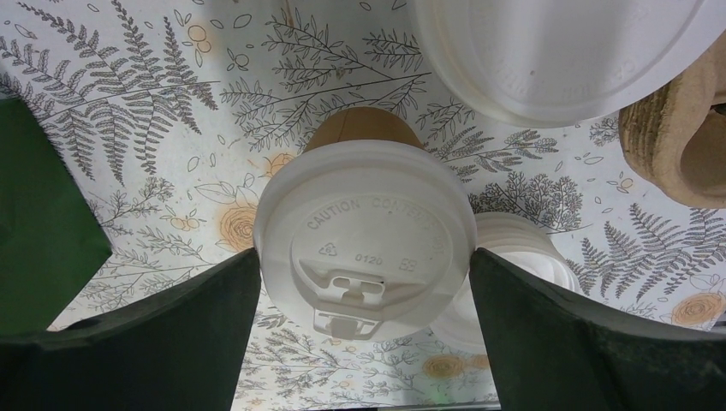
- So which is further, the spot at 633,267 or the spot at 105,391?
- The spot at 633,267.
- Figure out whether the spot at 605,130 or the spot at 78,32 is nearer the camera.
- The spot at 78,32.
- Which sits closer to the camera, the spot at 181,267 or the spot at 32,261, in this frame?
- The spot at 32,261.
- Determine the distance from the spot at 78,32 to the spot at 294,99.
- Approx. 11.1 cm.
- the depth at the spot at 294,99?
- Approx. 20.5 cm.
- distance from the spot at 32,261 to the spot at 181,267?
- Approx. 8.8 cm.
